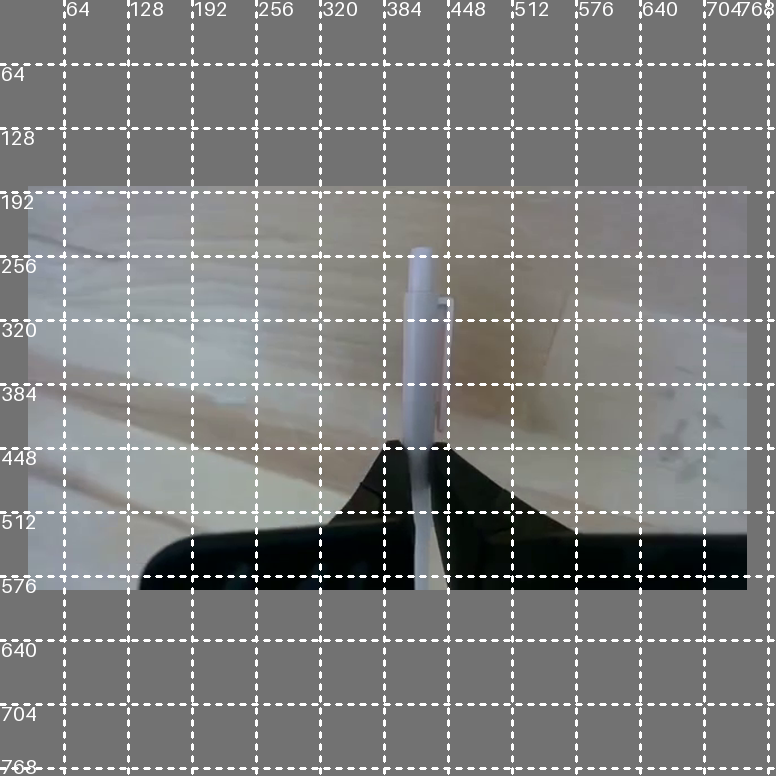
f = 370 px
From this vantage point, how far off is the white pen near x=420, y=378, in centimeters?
Approx. 10.0 centimeters.
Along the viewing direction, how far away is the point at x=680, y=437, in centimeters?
Approx. 11.6 centimeters.
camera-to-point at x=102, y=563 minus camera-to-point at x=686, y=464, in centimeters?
Approx. 7.7 centimeters.
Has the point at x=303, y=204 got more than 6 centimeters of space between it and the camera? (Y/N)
Y.
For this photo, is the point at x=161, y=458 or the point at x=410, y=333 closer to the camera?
The point at x=410, y=333.
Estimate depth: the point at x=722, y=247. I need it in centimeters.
Approx. 10.2 centimeters.
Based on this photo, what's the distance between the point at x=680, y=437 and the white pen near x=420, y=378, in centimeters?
Approx. 8.9 centimeters.
